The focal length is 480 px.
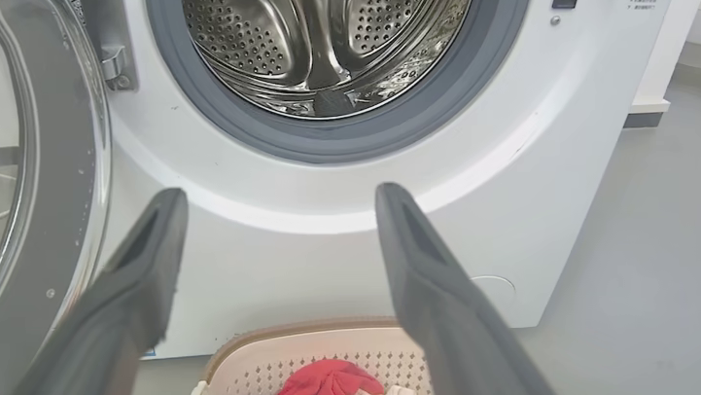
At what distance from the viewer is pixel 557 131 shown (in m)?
0.51

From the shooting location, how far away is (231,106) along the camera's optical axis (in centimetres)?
45.4

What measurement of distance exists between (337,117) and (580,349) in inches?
20.00

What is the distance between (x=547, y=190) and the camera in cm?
56.1

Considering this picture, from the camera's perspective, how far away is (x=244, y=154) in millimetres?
484

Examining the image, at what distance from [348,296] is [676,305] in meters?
0.56

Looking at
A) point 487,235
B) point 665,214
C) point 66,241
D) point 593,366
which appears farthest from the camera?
point 665,214

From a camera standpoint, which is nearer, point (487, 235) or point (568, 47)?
point (568, 47)

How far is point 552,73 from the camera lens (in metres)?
0.49

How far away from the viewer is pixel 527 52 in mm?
475

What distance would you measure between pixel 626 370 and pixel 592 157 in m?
0.35

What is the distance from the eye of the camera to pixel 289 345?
540mm

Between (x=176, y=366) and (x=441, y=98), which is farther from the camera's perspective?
(x=176, y=366)

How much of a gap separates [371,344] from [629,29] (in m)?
0.42

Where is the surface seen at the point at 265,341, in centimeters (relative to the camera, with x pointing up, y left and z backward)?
(-15.7, 9.4, -52.5)

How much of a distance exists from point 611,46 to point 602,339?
18.53 inches

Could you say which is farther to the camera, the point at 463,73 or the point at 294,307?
the point at 294,307

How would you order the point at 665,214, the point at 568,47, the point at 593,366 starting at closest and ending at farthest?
the point at 568,47 → the point at 593,366 → the point at 665,214

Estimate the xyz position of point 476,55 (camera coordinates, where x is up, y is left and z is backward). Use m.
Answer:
(0.138, -0.121, -0.470)

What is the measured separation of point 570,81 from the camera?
1.602ft

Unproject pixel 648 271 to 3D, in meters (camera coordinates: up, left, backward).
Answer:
(-0.127, -0.509, -0.871)

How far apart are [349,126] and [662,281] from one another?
0.66 meters

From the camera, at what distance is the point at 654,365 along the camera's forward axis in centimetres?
71.8
